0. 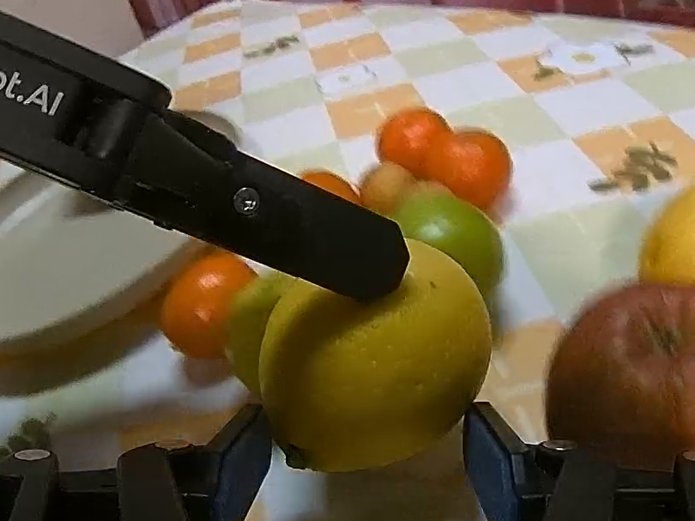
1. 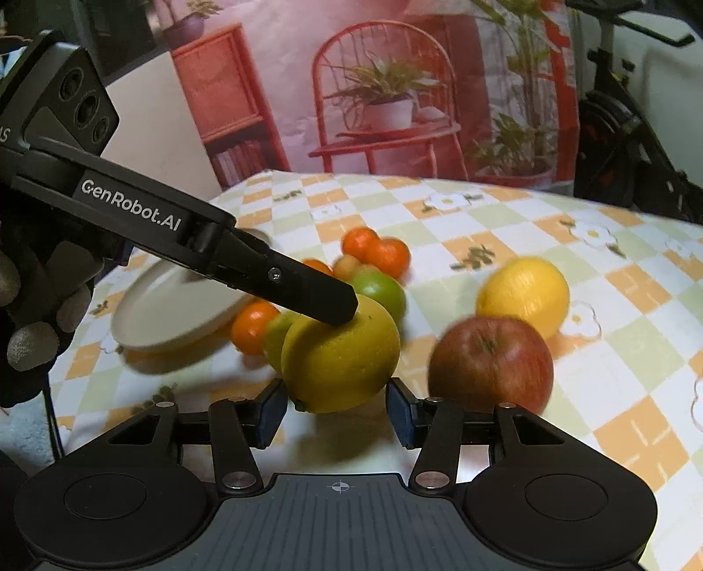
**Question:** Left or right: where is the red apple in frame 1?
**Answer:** right

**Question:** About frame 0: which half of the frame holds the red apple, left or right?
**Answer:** right

